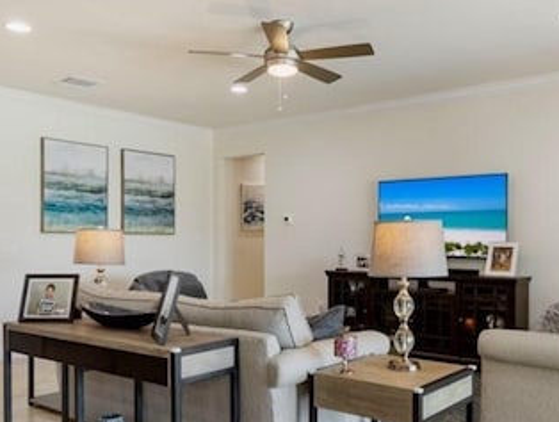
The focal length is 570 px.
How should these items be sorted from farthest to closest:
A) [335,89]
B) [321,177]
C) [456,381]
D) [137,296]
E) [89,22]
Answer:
[321,177], [335,89], [89,22], [137,296], [456,381]

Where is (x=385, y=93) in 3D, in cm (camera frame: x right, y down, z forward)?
(107, -116, 573)

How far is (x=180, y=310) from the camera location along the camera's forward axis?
3020 millimetres

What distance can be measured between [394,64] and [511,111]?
1.34 meters

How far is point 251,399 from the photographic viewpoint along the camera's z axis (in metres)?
2.64

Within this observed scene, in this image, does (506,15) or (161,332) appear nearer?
(161,332)

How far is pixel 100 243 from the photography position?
4.97 meters

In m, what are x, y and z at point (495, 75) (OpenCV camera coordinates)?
(1.94, -1.20, 5.07)

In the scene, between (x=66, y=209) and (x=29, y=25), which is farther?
(x=66, y=209)

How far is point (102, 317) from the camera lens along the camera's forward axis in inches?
116

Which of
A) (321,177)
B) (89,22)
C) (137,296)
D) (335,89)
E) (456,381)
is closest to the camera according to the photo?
(456,381)

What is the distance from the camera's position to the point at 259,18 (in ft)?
12.5

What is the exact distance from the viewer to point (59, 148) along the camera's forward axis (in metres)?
6.21

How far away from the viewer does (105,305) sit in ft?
10.3

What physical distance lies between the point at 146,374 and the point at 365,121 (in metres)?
4.45

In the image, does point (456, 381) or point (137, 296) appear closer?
point (456, 381)

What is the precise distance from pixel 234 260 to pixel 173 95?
2649 millimetres

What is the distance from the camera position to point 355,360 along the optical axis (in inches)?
109

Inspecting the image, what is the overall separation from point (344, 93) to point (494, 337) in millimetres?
3312

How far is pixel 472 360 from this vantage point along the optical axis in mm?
4843

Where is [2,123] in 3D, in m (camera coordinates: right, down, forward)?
(-2.69, -0.84, 5.80)

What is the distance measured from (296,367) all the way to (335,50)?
6.31ft

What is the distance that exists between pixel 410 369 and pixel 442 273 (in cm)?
47
